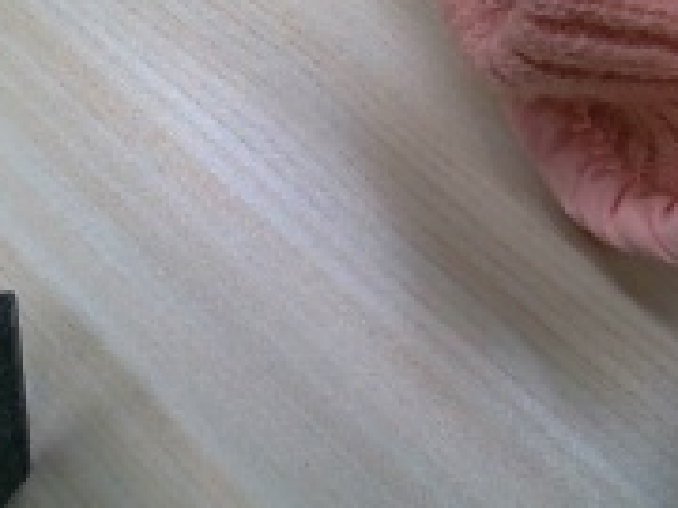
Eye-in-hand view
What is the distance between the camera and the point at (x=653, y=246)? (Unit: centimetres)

I'd say 9cm.

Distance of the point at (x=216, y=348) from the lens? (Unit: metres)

Estimated at 0.11m.

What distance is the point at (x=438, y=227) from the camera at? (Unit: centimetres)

I'd say 11cm.

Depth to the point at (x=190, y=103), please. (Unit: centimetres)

Roughly 12cm from the viewpoint.

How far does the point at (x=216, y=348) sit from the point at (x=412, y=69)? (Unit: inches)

Around 2in.

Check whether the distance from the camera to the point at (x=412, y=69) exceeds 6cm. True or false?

True

